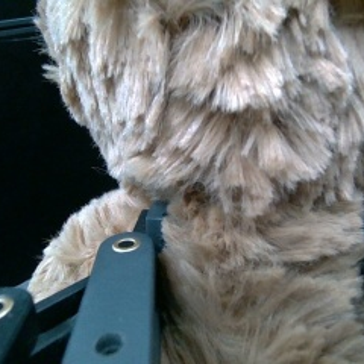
What is the depth separation between point (289, 223) and point (61, 137), the farther of the two? -> 46.5 in
What depth would a depth sensor at the camera report for the bear @ (260, 152)? -> 2.8 in
What's the depth of point (295, 267) in this frame? -> 3.0 in
Does point (325, 263) fall at a range of less than 4 in from the camera? (Y/N) -> Y
What's the as-the-crow-flies distance from the bear @ (260, 152) to point (289, 223)? -> 0.8 in
